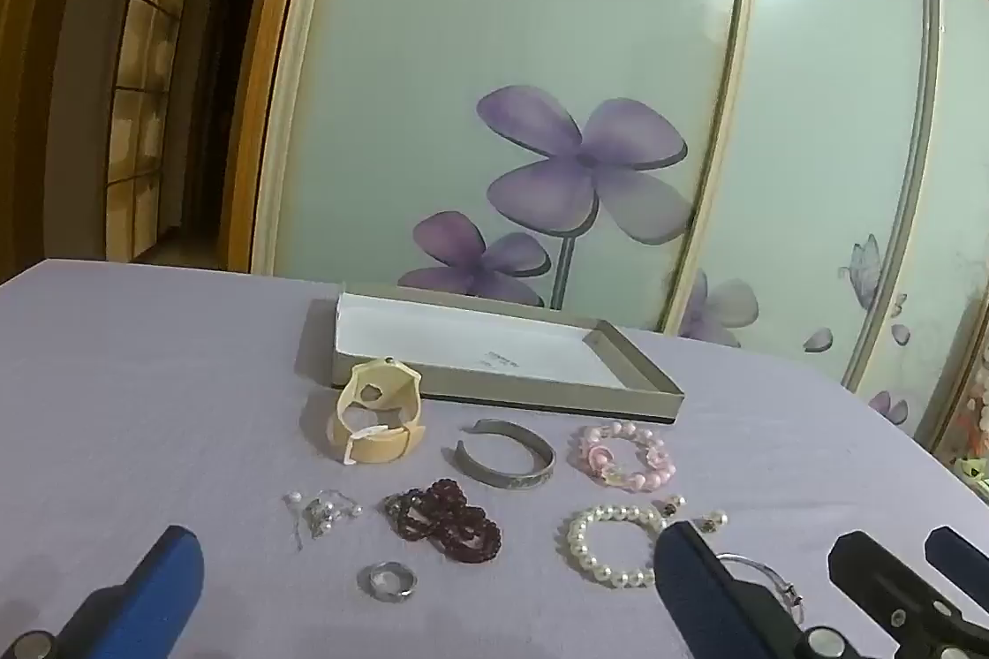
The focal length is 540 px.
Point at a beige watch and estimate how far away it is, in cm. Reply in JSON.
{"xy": [387, 383], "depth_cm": 36.0}
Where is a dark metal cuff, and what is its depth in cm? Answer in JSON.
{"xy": [514, 431], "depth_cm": 37.1}
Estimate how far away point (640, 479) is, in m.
0.333
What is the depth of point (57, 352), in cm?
35.1
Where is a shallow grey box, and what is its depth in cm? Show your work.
Position in the image: (489, 352)
Opposite edges: (334, 333), (662, 371)
Size in the image = √((662 − 334)² + (371 − 333)²) = 330 px
Actual size ≈ 30.8 cm
Distance = focal length × actual size ÷ size in the image = 540 × 30.8 ÷ 330 = 50.4 cm
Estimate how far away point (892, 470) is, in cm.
44.4
